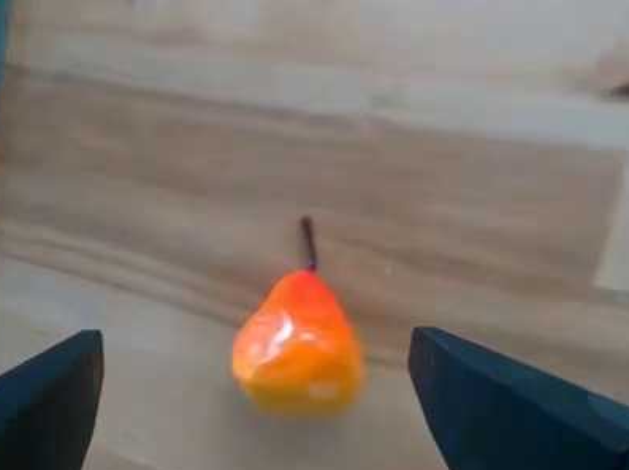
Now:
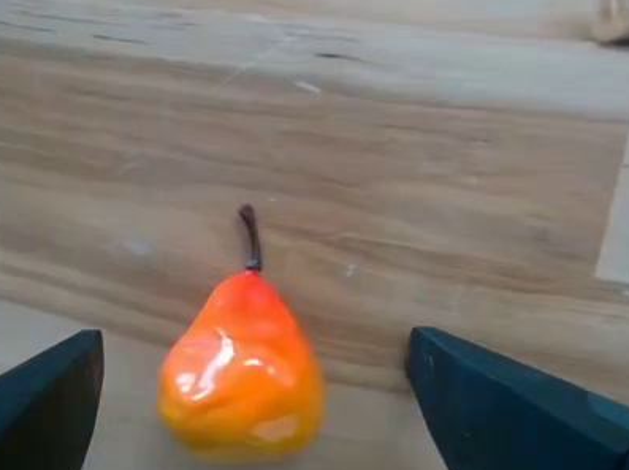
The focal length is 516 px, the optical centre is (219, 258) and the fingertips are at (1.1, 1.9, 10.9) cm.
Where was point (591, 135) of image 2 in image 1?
[594, 168]
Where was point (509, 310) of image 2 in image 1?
[519, 309]
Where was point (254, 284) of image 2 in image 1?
[309, 279]
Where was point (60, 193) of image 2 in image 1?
[160, 206]
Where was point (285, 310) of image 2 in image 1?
[333, 300]
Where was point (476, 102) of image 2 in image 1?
[499, 139]
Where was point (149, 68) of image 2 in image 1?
[233, 109]
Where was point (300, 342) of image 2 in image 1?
[346, 323]
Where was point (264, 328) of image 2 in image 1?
[315, 313]
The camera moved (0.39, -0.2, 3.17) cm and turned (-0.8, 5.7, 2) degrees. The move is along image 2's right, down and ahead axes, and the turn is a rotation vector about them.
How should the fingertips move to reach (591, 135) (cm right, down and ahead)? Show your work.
Match in image 1: (594, 168)
Lens distortion: small
Without the rotation = (594, 168) rotated by (0.8, -5.7, -2) degrees = (518, 155)
Disparity in x = 518 - 591 = -73 px
Pixels from centre = 518 - 219 = 299 px
Depth = (focal length · move right - pixels from centre · move ahead) / disparity = (516 · 0.39 - 299 · 3.17) / (-73) = (201.24 - 947.83) / (-73) = -746.59 / (-73) = 10.2 cm
Right of the camera ≈ 7.5 cm
Down from the camera ≈ -2.5 cm
From the fingertips = (right, down, depth) - fingertips = (7.5, -2.5, 10.2) - (1.1, 1.9, 10.9) = (6.4, -4.4, -0.7) cm
Between the fingers? no
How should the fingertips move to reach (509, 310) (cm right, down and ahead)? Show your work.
Match in image 1: (519, 309)
Lens distortion: small
Without the rotation = (519, 309) rotated by (0.8, -5.7, -2) degrees = (455, 290)
Disparity in x = 455 - 509 = -54 px
Pixels from centre = 455 - 219 = 236 px
Depth = (focal length · move right - pixels from centre · move ahead) / disparity = (516 · 0.39 - 236 · 3.17) / (-54) = (201.24 - 748.12) / (-54) = -546.88 / (-54) = 10.1 cm
Right of the camera = (x - centre x) · depth / focal length = (509 - 219) · 10.1 / 516 = 5.7 cm
Down from the camera = (y - centre y) · depth / focal length = (310 - 258) · 10.1 / 516 = 1.0 cm
From the fingertips = (right, down, depth) - fingertips = (5.7, 1.0, 10.1) - (1.1, 1.9, 10.9) = (4.6, -0.9, -0.8) cm
Between the fingers? maybe
